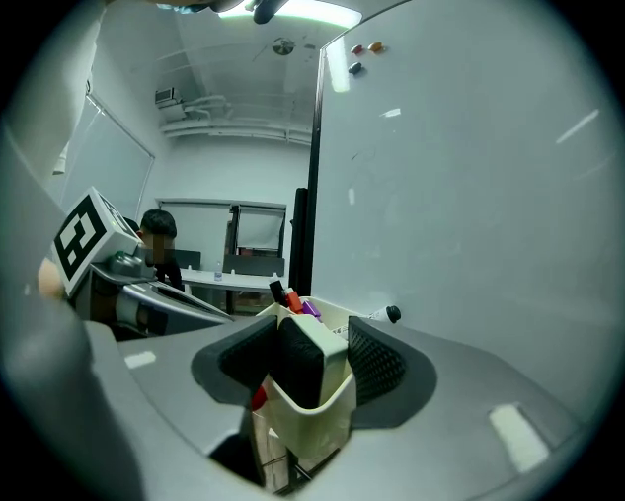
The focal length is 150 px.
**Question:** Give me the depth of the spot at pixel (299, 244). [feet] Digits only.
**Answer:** 0.7

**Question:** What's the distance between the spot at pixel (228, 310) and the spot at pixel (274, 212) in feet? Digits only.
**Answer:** 5.6

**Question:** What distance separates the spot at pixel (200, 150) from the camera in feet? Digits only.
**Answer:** 5.9

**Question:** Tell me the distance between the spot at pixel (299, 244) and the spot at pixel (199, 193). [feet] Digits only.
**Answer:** 8.2

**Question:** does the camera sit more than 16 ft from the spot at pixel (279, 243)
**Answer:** no

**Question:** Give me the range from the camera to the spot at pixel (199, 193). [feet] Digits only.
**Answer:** 6.1

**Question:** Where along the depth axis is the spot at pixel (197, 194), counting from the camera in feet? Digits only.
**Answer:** 6.1

